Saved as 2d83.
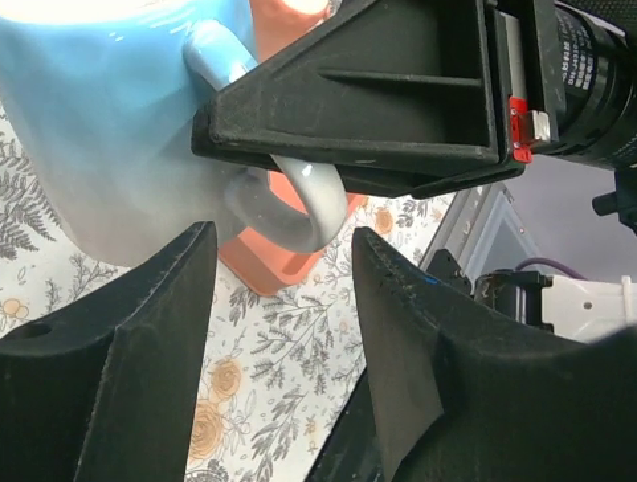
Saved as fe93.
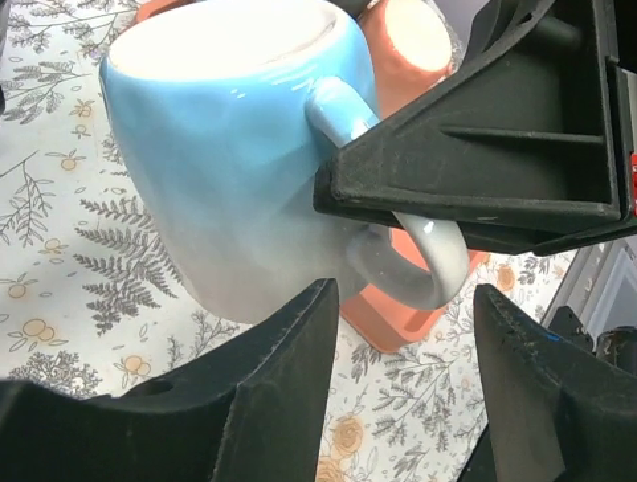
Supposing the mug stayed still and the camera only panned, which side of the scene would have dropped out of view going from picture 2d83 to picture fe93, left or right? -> right
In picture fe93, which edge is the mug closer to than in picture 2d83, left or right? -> right
